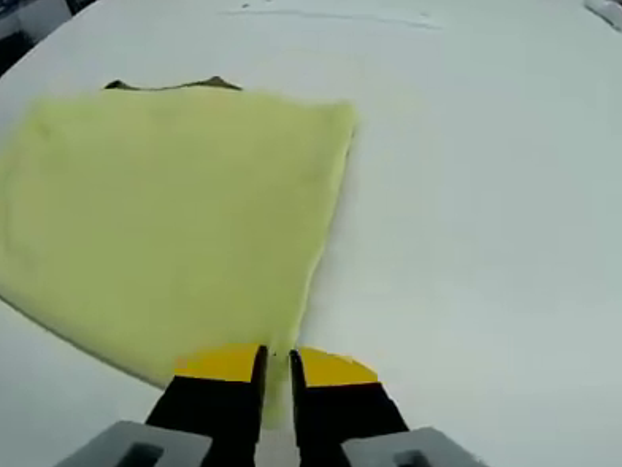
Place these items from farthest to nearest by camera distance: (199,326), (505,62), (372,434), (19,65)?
(19,65) → (505,62) → (199,326) → (372,434)

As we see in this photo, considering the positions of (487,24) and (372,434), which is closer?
(372,434)

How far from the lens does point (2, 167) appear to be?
21.1 centimetres

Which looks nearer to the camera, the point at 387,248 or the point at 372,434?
the point at 372,434

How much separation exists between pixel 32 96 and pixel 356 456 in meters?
0.466

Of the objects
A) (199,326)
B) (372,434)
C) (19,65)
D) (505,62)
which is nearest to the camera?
(372,434)

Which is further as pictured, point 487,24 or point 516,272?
point 487,24

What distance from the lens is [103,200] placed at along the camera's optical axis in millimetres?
177

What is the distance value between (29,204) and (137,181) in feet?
0.334

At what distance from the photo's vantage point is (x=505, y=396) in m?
0.122

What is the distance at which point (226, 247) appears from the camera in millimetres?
157

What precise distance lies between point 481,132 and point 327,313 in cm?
15.8

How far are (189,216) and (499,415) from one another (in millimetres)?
182

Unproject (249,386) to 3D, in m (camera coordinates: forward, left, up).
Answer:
(0.085, 0.015, -0.043)

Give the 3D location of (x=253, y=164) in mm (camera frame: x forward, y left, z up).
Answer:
(182, 32, 38)

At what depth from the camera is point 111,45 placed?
0.317m

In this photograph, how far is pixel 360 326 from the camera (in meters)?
0.146

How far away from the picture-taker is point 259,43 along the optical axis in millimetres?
274

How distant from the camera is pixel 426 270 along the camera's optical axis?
0.157 meters

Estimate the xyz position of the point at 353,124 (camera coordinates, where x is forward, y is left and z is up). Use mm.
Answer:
(204, -28, 68)

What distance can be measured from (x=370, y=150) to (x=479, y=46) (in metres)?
0.194

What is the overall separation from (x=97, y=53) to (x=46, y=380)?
38.2 centimetres

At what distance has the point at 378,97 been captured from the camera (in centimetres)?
22.3
